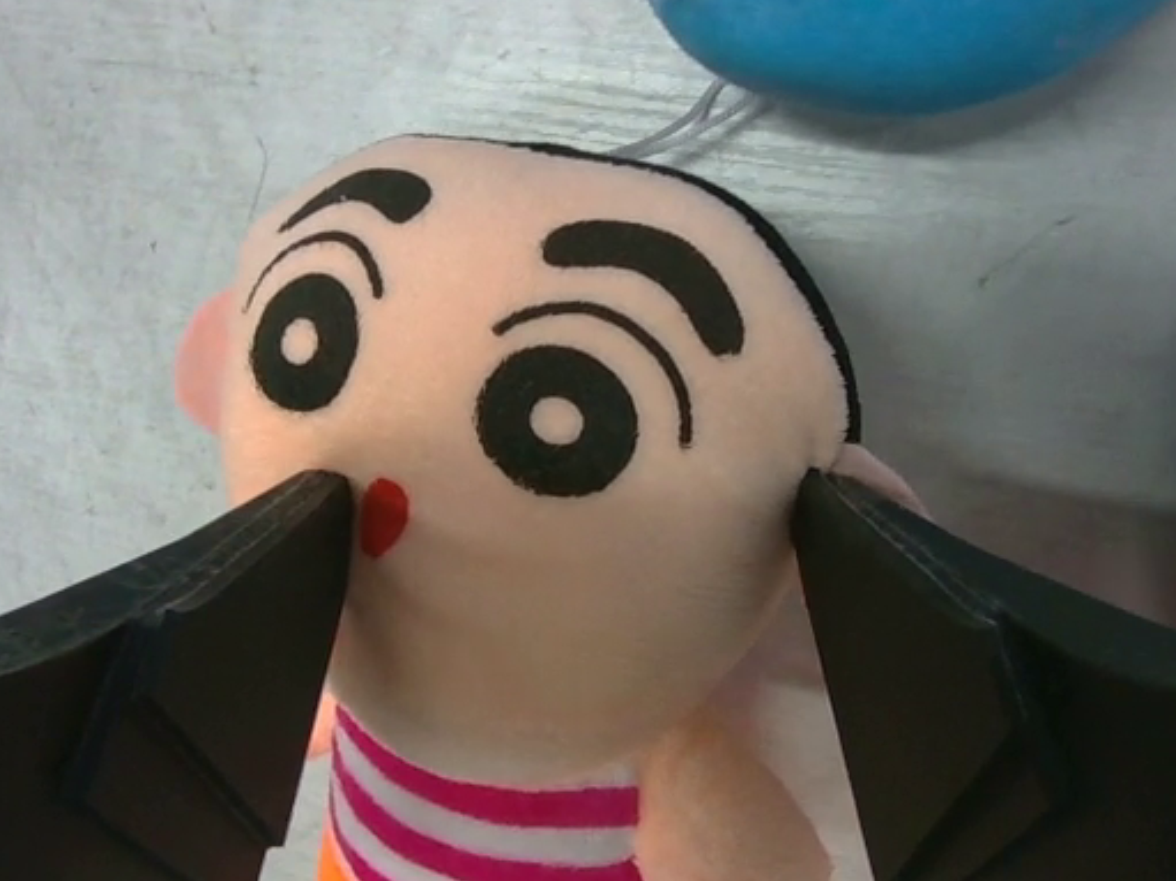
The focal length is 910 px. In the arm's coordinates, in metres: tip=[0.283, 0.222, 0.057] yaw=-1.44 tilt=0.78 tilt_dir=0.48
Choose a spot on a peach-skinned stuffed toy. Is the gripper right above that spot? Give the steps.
Peach-skinned stuffed toy: pixel (567, 369)
Going straight down, the gripper lands at: (557, 481)
Offset right in the image ≈ 0.008 m
Offset up in the image ≈ 0.021 m
Image right, in the arm's axes = (cos(yaw), sin(yaw)) = (cos(-1.44), sin(-1.44)) = (0.130, -0.991)
Image up, in the arm's axes = (-sin(yaw), cos(yaw)) = (0.991, 0.130)
Move = offset right · image right + offset up · image up = 0.008 · (0.130, -0.991) + 0.021 · (0.991, 0.130) = (0.022, -0.005) m
Goal = tip + move = (0.283, 0.222) + (0.022, -0.005) = (0.305, 0.217) m
Distance to move = √(0.022² + (-0.005)²) = 0.023 m
Lined up (within 0.02 m)? 0.023 ≥ 0.02, so no
